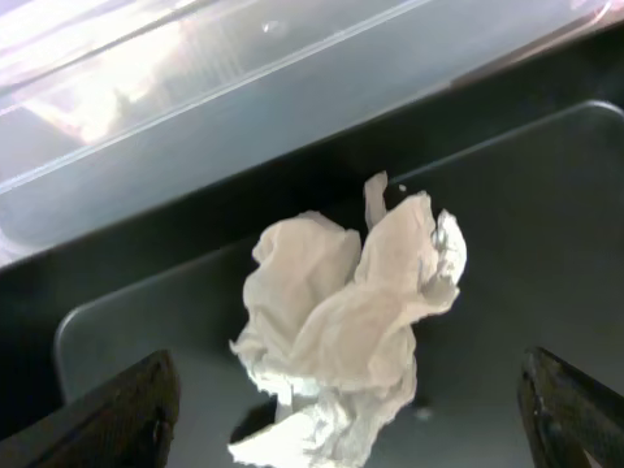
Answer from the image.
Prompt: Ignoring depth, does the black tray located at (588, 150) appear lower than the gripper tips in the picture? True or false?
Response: false

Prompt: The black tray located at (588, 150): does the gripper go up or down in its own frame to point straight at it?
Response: up

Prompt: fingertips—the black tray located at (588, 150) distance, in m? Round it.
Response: 0.14 m

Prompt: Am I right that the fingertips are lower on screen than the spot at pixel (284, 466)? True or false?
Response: false

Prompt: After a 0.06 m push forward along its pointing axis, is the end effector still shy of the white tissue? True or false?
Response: false

